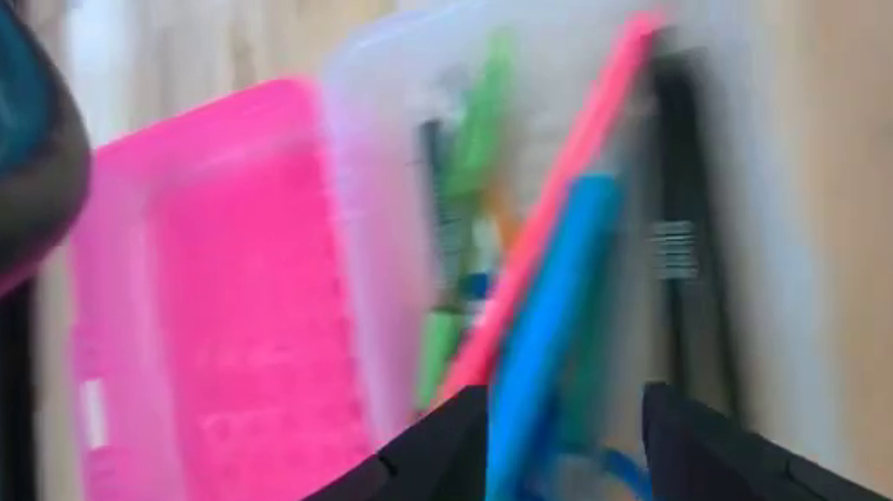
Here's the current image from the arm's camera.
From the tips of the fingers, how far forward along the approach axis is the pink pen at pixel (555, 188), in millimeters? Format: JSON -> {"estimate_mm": 88}
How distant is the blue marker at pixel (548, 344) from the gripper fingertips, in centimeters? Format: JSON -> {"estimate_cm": 6.9}
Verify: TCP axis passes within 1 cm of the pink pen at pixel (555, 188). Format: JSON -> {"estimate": false}
